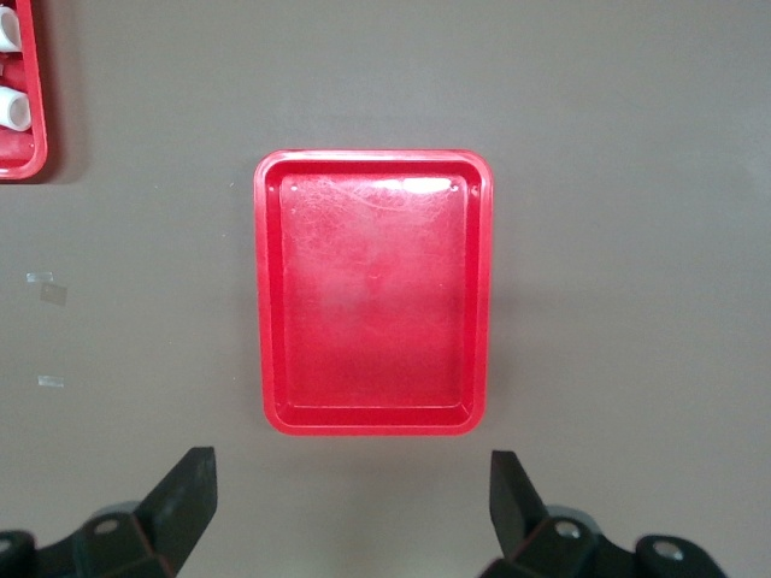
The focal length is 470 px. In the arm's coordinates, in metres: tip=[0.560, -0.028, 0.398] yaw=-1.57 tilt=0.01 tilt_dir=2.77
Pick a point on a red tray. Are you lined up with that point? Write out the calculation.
Red tray: pixel (375, 289)
Where the gripper would land: (378, 297)
Error right in the image ≈ -0.003 m
Error up in the image ≈ 0.010 m
Image right, in the arm's axes = (cos(yaw), sin(yaw)) = (cos(-1.57), sin(-1.57)) = (0.001, -1.000)
Image up, in the arm's axes = (-sin(yaw), cos(yaw)) = (1.000, 0.001)
Move = error right · image right + error up · image up = -0.003 · (0.001, -1.000) + 0.010 · (1.000, 0.001) = (0.010, 0.003) m
New position = tip + move = (0.560, -0.028) + (0.010, 0.003) = (0.570, -0.025) m
Distance to move = √(0.010² + 0.003²) = 0.010 m
Lined up (within 0.02 m)? 0.010 < 0.02, so yes
